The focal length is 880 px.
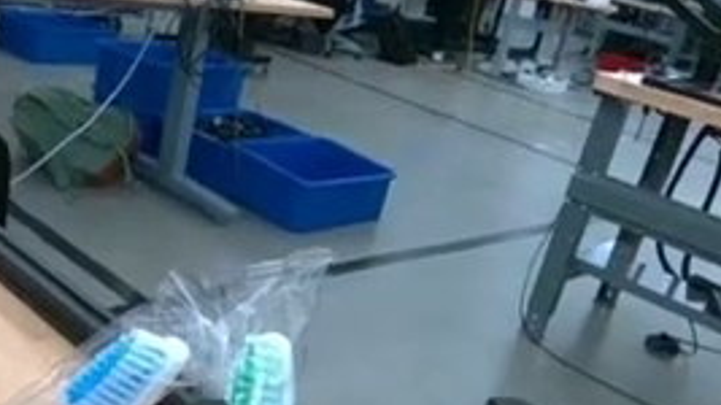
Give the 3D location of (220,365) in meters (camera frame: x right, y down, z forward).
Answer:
(-0.031, 0.035, 0.186)

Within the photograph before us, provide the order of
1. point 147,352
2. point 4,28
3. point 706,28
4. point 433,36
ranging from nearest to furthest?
point 147,352 → point 706,28 → point 4,28 → point 433,36

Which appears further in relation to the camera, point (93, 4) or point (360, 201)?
point (360, 201)

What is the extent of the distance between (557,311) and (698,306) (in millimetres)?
450

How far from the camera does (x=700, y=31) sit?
2.710m

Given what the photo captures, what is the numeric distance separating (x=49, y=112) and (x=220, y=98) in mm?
679

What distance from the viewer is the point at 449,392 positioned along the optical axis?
7.460ft

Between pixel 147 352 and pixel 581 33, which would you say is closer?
pixel 147 352

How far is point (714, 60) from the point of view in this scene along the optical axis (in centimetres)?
265.3

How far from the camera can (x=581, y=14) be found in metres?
5.980

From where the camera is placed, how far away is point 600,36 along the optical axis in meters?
5.938

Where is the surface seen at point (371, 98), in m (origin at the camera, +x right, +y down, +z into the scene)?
(0.048, -0.595, 5.197)

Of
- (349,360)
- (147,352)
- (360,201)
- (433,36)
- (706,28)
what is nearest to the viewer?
(147,352)

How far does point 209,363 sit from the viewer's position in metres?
0.190

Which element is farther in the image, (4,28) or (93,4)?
(4,28)

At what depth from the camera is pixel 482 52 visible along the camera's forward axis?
608.0cm

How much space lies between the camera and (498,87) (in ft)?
19.545

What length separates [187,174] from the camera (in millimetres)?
3180

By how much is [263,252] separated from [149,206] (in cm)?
45.0

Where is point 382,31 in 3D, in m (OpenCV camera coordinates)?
(0.124, -1.119, 5.938)

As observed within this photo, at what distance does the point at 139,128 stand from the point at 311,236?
2.454 feet

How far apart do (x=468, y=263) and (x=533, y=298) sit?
18.73 inches

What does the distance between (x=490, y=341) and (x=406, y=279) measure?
41.1 centimetres
